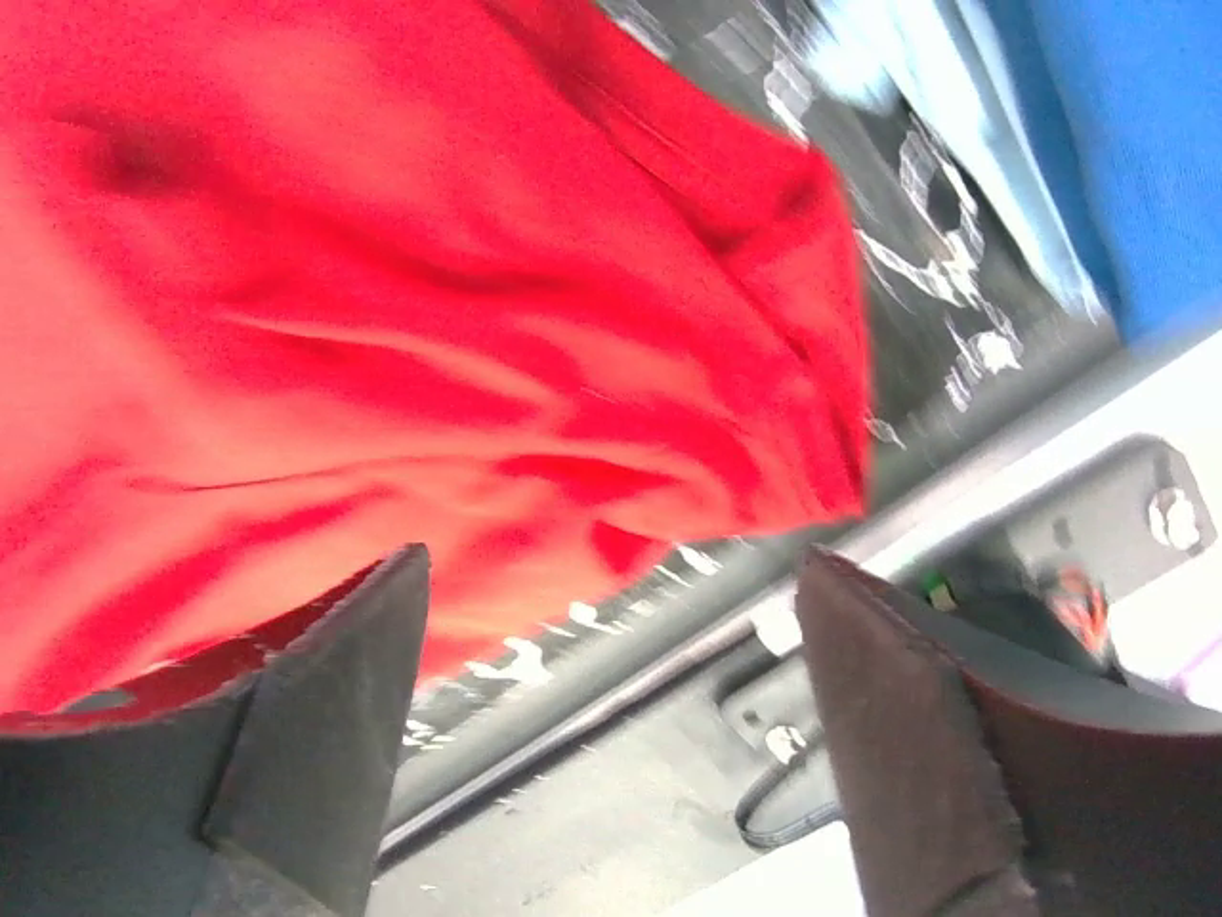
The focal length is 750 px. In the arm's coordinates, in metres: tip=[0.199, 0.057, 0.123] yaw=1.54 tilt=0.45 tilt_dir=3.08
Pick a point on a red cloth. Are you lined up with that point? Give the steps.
Red cloth: pixel (371, 276)
Going straight down, the gripper lands at: (608, 395)
Error right in the image ≈ -0.070 m
Error up in the image ≈ 0.040 m
Image right, in the arm's axes = (cos(yaw), sin(yaw)) = (cos(1.54), sin(1.54)) = (0.031, 1.000)
Image up, in the arm's axes = (-sin(yaw), cos(yaw)) = (-1.000, 0.031)
Move = error right × image right + error up × image up = -0.070 × (0.031, 1.000) + 0.040 × (-1.000, 0.031) = (-0.042, -0.069) m
New position = tip + move = (0.199, 0.057) + (-0.042, -0.069) = (0.157, -0.012) m
Distance to move = √((-0.042)² + (-0.069)²) = 0.081 m
Lined up (within 0.02 m)? 0.081 ≥ 0.02, so no
